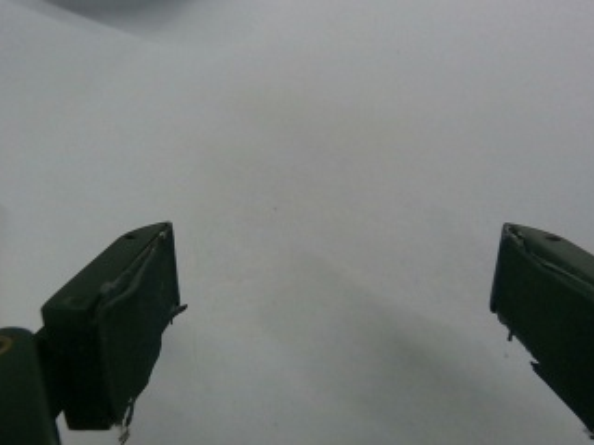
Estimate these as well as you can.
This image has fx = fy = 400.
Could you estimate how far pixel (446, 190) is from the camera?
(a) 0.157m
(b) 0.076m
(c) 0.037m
a
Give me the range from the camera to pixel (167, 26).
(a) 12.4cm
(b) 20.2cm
b
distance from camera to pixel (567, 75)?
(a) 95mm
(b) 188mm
b
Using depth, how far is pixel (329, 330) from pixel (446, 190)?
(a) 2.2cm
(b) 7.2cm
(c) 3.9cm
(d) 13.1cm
b
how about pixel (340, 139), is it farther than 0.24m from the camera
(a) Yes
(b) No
b
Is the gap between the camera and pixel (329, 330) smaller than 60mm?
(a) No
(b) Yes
a
